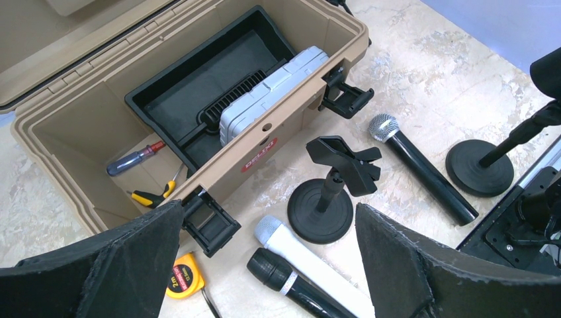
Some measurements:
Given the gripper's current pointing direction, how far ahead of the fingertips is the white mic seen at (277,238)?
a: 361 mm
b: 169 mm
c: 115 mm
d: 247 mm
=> c
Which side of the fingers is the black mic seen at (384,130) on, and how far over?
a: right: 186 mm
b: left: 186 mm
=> a
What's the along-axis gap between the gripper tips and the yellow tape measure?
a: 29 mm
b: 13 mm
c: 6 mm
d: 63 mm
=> d
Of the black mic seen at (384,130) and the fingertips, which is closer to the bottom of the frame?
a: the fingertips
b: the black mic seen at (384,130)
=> a
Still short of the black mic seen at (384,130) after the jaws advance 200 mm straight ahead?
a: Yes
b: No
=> a
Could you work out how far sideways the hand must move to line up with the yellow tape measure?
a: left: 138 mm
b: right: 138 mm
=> a
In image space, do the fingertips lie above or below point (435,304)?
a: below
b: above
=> b
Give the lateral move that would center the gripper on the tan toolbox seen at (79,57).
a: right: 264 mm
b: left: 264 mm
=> b
